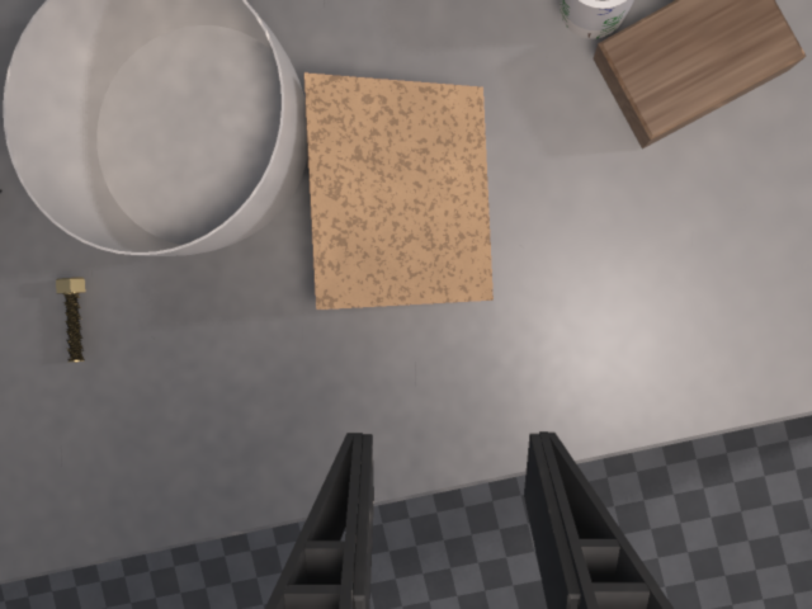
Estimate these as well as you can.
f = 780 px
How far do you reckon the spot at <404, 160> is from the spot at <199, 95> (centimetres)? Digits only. 10.6
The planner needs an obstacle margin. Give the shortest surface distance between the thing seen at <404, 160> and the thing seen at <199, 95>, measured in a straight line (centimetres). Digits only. 0.4
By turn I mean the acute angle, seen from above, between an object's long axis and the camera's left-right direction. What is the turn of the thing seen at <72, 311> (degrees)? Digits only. 86
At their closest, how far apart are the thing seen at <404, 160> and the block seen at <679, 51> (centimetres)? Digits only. 4.8
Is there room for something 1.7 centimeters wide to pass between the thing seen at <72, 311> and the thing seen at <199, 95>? yes
